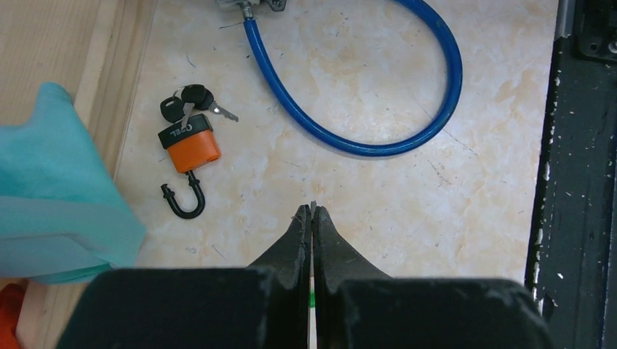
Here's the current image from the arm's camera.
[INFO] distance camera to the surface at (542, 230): 29.6 centimeters
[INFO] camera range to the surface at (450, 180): 30.3 centimeters
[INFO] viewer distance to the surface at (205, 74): 31.5 centimeters
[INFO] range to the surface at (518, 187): 30.3 centimeters
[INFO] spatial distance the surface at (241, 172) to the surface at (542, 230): 29.2 centimeters
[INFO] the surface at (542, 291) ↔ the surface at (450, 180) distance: 13.1 centimeters
